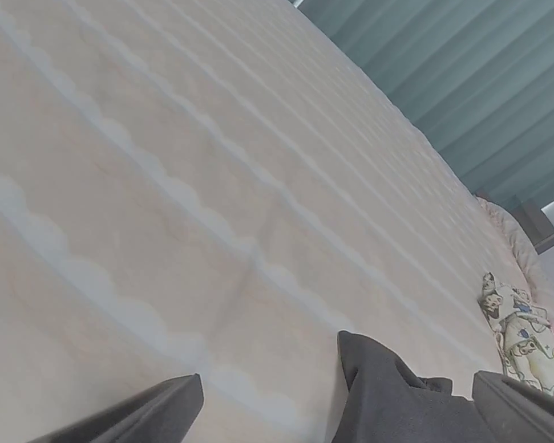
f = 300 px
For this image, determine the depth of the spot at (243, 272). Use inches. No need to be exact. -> The spot at (243, 272) has a depth from the camera of 7 inches.
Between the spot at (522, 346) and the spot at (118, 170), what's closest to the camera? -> In the depth comparison of the spot at (522, 346) and the spot at (118, 170), the closer one is the spot at (118, 170).
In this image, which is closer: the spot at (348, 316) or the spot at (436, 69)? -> Looking at the spot at (348, 316) and the spot at (436, 69), the camera sits closer to the spot at (348, 316).
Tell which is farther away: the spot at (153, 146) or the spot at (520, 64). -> Of the spot at (153, 146) and the spot at (520, 64), the one sitting further away is the spot at (520, 64).
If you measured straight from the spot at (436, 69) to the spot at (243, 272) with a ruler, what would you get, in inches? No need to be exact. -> The Euclidean distance from the spot at (436, 69) to the spot at (243, 272) measures 58 inches.
